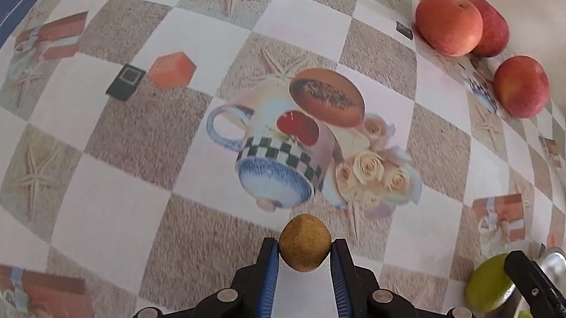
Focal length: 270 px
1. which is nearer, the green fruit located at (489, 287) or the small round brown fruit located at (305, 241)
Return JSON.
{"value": "small round brown fruit"}
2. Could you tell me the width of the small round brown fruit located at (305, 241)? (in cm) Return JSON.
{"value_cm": 2.3}
